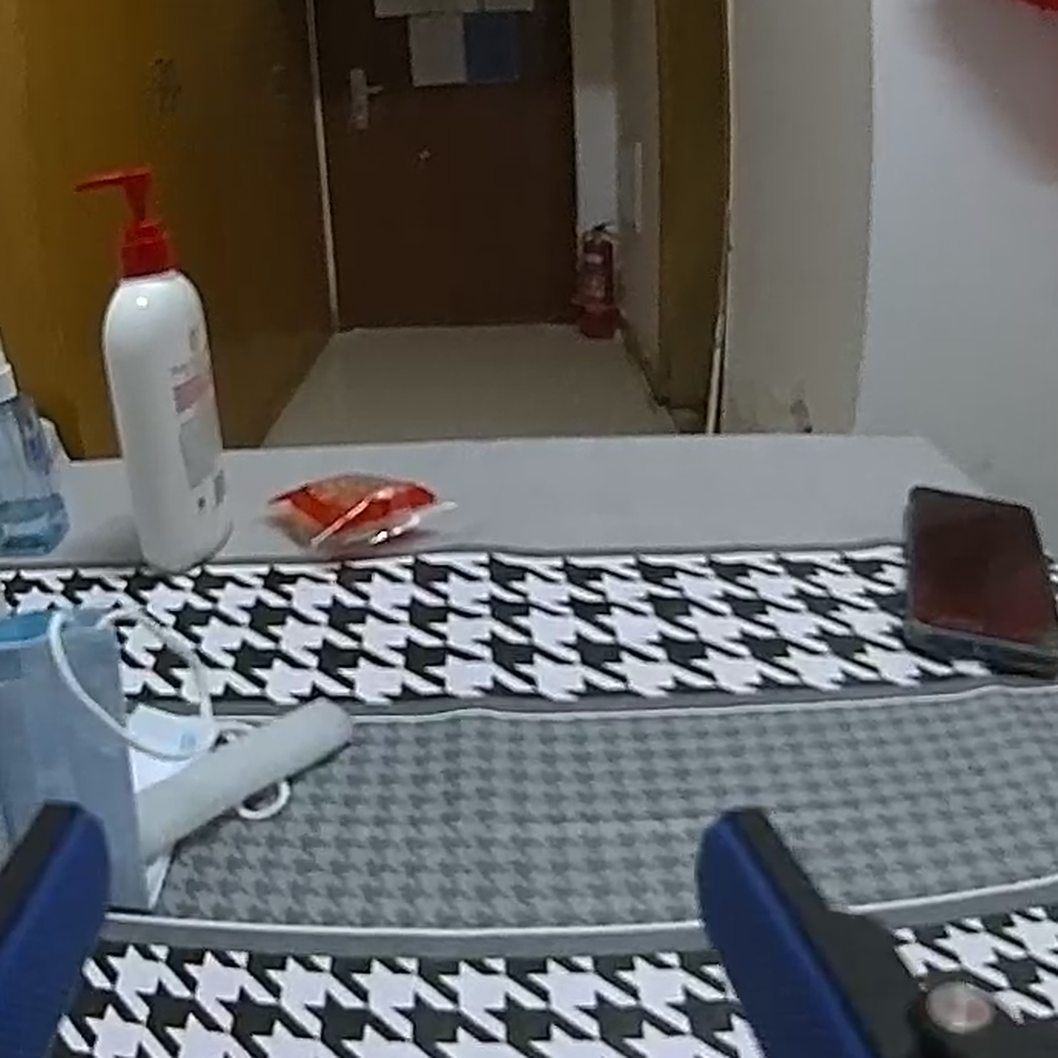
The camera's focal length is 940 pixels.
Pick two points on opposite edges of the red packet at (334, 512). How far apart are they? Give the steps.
True size: about 8.9 cm
Opposite edges: (275, 521), (436, 498)
Size in pixels = sqrt((436 - 275)^2 + (521 - 498)^2) = 163 px
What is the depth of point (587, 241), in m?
3.63
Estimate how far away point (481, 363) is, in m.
3.46
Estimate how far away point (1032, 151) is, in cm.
106.9
